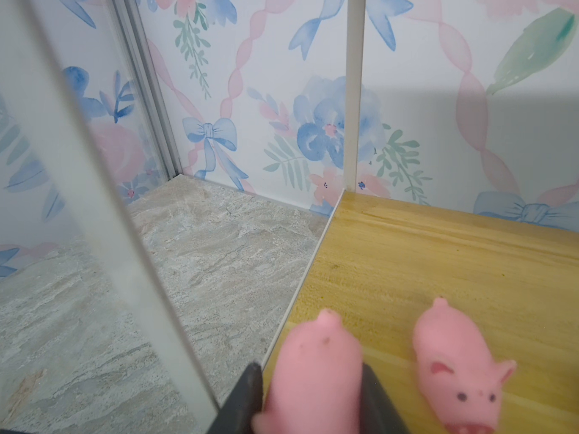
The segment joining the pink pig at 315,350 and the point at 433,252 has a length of 14.5cm.
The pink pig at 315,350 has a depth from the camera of 8.1cm.
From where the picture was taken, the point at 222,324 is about 35.3cm away.
